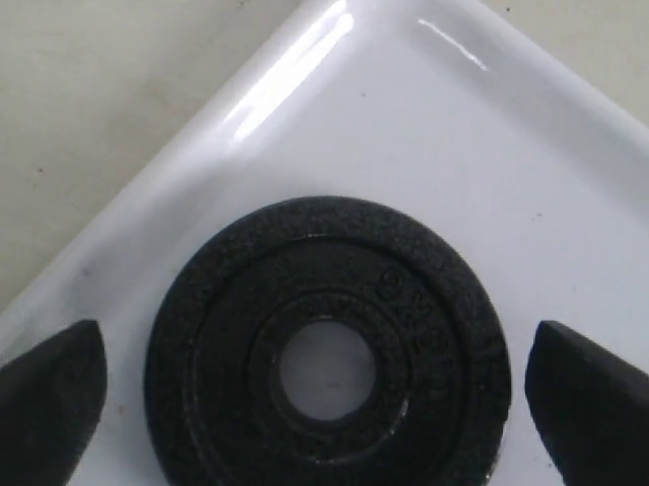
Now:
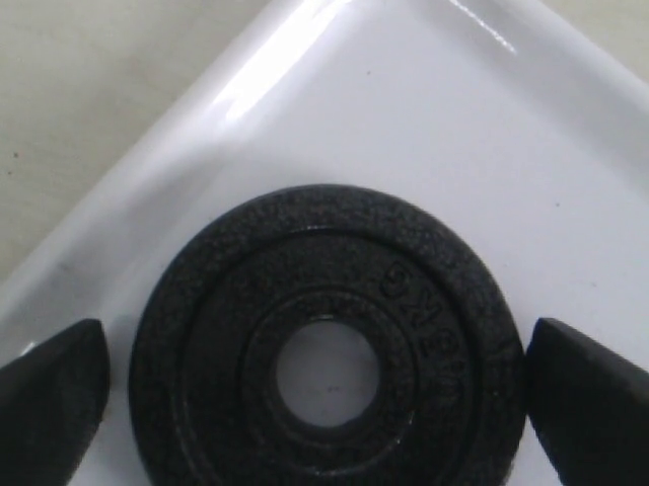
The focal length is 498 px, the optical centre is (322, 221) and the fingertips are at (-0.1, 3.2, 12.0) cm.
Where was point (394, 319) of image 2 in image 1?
[389, 319]
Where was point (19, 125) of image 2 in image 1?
[43, 142]
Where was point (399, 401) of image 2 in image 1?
[393, 394]
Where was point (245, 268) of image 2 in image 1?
[252, 273]
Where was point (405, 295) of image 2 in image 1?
[398, 297]
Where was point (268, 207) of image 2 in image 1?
[273, 216]
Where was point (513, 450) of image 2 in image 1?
[499, 439]
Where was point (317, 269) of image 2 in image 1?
[318, 274]
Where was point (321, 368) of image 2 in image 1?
[319, 366]
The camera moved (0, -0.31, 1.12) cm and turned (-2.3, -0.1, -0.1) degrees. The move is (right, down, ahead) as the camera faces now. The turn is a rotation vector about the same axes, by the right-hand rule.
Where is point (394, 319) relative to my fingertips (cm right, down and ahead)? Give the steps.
Same point in image 1: (389, 319)
Lens distortion: small
Without the rotation = (389, 319) rotated by (2.3, 0.1, 0.1) degrees = (389, 299)
Parallax in y = 299 - 319 = -20 px
Pixels from centre = 299 - 221 = 78 px
Depth = (focal length × move down - pixels from centre × move ahead) / parallax = (498 × (-0.31) - 78 × 1.12) / (-20) = (-154.38 - 87.36) / (-20) = -241.74 / (-20) = 12.1 cm
Right of the camera = (x - centre x) × depth / focal length = (394 - 322) × 12.1 / 498 = 1.7 cm
Down from the camera = (y - centre y) × depth / focal length = (319 - 221) × 12.1 / 498 = 2.4 cm
Offset = (right, down, depth) - fingertips = (1.7, 2.4, 12.1) - (-0.1, 3.2, 12.0) = (1.8, -0.8, 0.1) cm
Is that point where the fingertips would close? yes
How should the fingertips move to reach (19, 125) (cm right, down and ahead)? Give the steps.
Same point in image 1: (43, 142)
Lens distortion: small
Without the rotation = (43, 142) rotated by (2.3, 0.1, 0.1) degrees = (42, 121)
Parallax in x = 42 - 19 = 23 px
Pixels from centre = 42 - 322 = -280 px
Depth = (focal length × move right - pixels from centre × move ahead) / parallax = (498 × 0 - (-280) × 1.12) / 23 = (0 - (-313.6)) / 23 = 313.6 / 23 = 13.6 cm
Right of the camera = (x - centre x) × depth / focal length = (19 - 322) × 13.6 / 498 = -8.3 cm
Down from the camera = (y - centre y) × depth / focal length = (125 - 221) × 13.6 / 498 = -2.6 cm
Offset = (right, down, depth) - fingertips = (-8.3, -2.6, 13.6) - (-0.1, 3.2, 12.0) = (-8.2, -5.8, 1.6) cm
Is that point where the fingertips would close? no
